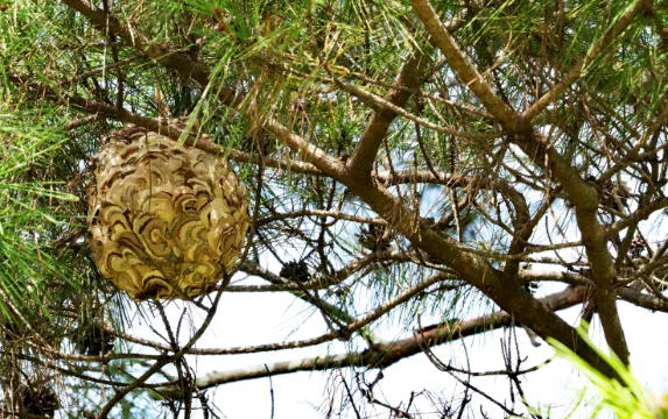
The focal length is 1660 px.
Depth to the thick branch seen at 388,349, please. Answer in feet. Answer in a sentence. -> The thick branch seen at 388,349 lies at roughly 8.9 ft from the camera.
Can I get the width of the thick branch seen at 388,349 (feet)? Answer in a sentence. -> Width-wise, the thick branch seen at 388,349 comes in at 0.1 ft.
